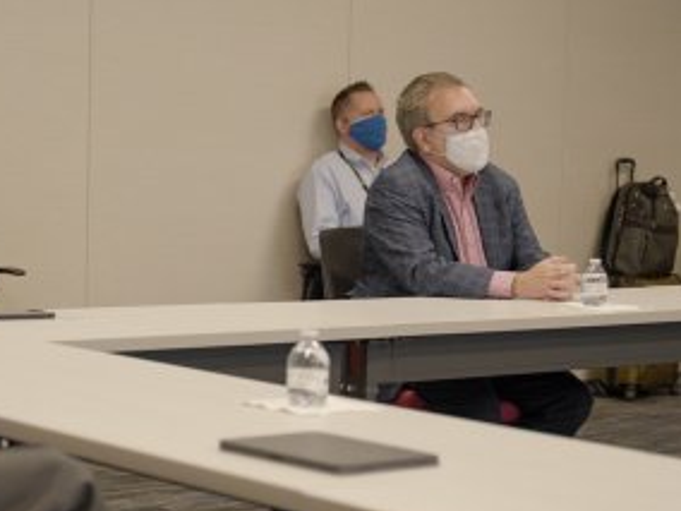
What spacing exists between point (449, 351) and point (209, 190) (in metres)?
3.12

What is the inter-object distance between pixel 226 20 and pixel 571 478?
516 cm

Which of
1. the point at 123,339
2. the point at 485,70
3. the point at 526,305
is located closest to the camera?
the point at 123,339

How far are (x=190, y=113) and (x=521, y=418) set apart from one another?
2.64 metres

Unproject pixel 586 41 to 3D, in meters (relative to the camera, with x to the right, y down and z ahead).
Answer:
(1.15, -1.00, 8.53)

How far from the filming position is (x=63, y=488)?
6.88ft

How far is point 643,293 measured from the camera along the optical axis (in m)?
5.06

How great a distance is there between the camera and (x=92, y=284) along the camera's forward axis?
683 centimetres

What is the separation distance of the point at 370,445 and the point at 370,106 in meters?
5.06

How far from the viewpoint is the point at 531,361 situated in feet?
14.1

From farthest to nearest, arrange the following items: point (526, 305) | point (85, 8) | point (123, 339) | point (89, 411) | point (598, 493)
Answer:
point (85, 8), point (526, 305), point (123, 339), point (89, 411), point (598, 493)

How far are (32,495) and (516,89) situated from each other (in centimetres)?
637

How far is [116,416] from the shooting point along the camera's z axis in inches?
101

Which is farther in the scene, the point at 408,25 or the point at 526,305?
the point at 408,25

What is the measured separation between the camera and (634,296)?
16.2 feet

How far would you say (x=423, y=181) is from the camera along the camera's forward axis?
16.1 feet

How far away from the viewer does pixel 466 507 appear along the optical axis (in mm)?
1989

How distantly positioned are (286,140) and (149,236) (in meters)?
0.77

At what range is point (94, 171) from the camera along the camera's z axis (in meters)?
6.79

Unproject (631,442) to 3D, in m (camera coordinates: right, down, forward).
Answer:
(1.13, 0.73, 6.99)

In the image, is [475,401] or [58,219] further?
[58,219]

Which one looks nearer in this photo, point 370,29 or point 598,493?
point 598,493

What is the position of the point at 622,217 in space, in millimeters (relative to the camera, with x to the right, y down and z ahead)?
(1329, -180, 8541)
